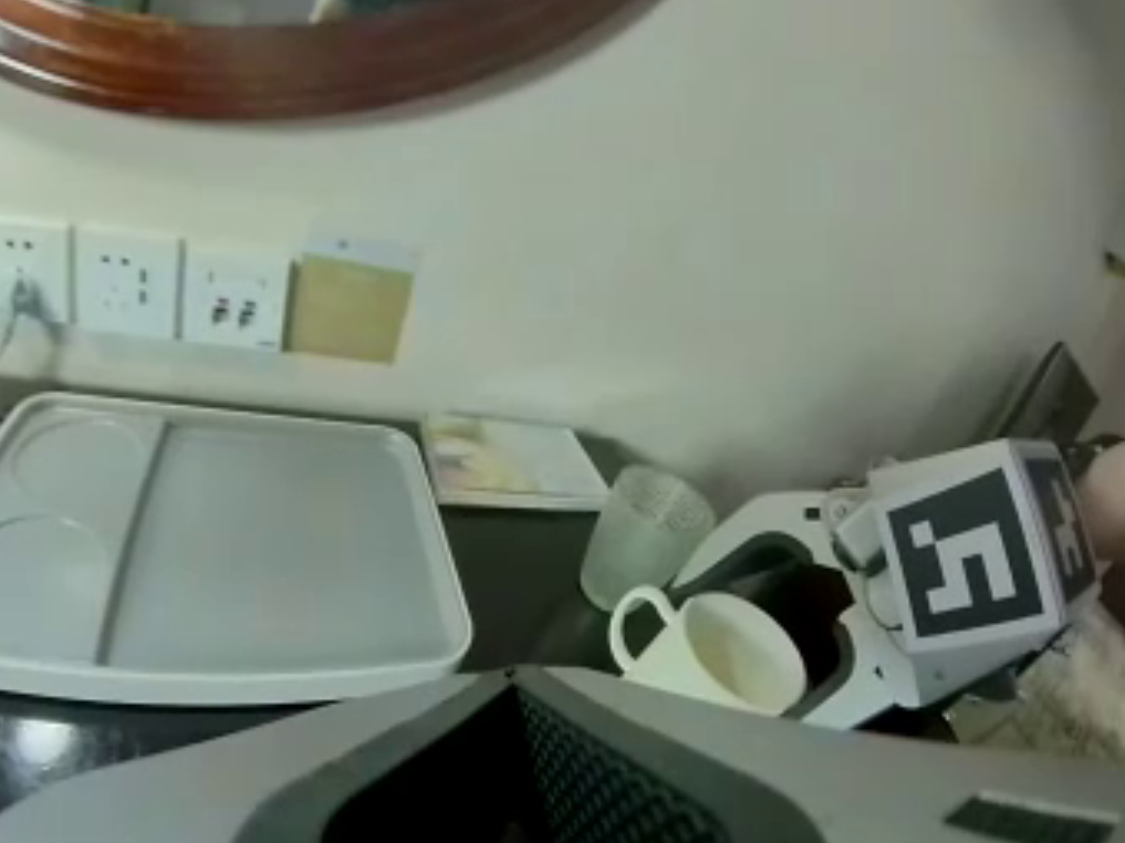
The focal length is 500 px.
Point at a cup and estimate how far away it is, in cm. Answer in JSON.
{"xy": [648, 529], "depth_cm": 33.7}
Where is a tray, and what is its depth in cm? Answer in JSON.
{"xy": [127, 552], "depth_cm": 25.1}
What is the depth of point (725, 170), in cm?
48.2
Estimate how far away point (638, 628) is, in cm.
35.5
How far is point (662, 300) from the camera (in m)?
0.55
